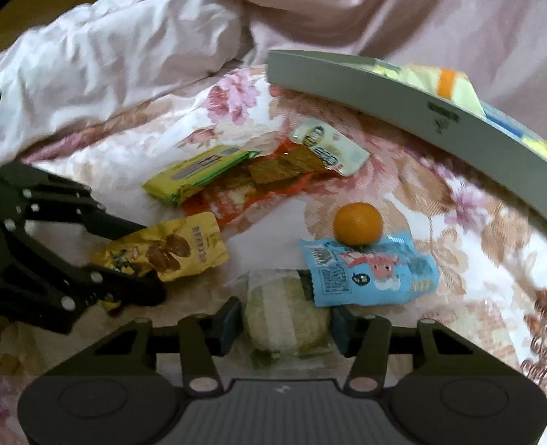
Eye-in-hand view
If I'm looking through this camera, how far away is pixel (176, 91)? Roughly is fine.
about 37 centimeters

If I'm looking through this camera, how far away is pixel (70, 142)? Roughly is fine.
about 28 centimeters

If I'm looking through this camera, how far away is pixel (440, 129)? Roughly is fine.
about 16 centimeters

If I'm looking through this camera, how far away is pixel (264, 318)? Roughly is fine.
about 12 centimeters

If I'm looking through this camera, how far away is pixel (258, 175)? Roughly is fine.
about 24 centimeters

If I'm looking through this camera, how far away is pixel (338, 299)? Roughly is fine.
about 13 centimeters

